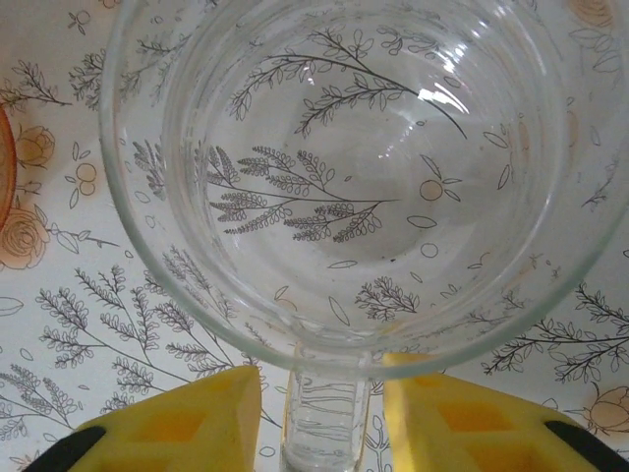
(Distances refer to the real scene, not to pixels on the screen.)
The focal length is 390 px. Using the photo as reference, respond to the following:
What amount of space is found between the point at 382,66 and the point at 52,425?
0.202m

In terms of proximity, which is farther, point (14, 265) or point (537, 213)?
point (14, 265)

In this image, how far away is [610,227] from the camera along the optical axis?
0.139 meters

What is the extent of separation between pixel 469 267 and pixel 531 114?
62 millimetres

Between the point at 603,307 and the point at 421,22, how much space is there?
12.7cm

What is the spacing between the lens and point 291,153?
0.494 feet

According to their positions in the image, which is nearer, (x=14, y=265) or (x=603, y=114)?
(x=603, y=114)

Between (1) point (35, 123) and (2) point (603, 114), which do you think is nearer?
(2) point (603, 114)

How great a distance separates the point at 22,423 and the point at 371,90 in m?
0.202

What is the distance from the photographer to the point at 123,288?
159 mm

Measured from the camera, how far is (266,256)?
15.2 centimetres

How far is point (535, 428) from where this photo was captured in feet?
0.200

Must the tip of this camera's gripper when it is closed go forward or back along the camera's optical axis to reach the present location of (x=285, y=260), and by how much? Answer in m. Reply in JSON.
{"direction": "forward", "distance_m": 0.058}

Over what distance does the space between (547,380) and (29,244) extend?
0.217m

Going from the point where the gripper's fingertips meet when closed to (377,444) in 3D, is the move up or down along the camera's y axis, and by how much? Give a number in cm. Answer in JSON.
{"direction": "down", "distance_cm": 4.7}

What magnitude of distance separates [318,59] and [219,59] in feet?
0.131

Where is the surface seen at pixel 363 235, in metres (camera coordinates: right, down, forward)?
(0.018, 0.000, 0.149)

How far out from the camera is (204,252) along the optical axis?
0.154 metres

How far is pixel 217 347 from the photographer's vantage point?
155 mm

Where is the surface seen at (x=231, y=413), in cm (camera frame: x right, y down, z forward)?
(-1.5, 3.1, 6.7)

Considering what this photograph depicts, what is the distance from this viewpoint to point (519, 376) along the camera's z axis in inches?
5.67

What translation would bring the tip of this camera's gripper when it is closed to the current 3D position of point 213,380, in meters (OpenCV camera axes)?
(-0.023, -0.005, -0.012)

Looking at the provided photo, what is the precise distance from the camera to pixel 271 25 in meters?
0.150

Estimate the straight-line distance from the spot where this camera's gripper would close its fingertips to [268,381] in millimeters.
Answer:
67

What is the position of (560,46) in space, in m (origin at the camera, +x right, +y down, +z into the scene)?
(0.090, -0.070, 0.140)
